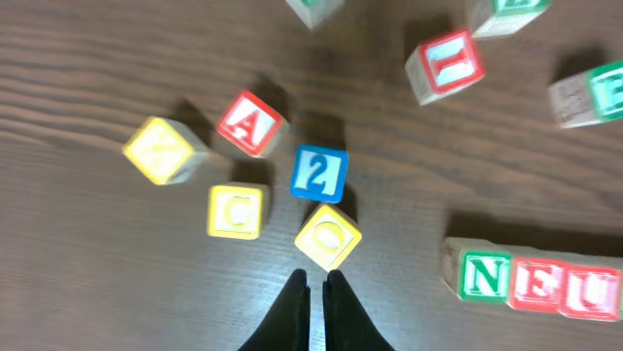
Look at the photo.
The picture puts point (173, 197) at a depth of 22.0 centimetres.
Of point (167, 270) and point (524, 24), the more distant from the viewpoint is point (167, 270).
The segment joining point (173, 197) and point (167, 270) has a length of 5.2 centimetres.
The distance between the lens and point (242, 62) is 21.4 centimetres.
The camera is separated from point (36, 234) by 22.6 centimetres.
The depth of point (551, 41) is 20.4 centimetres.
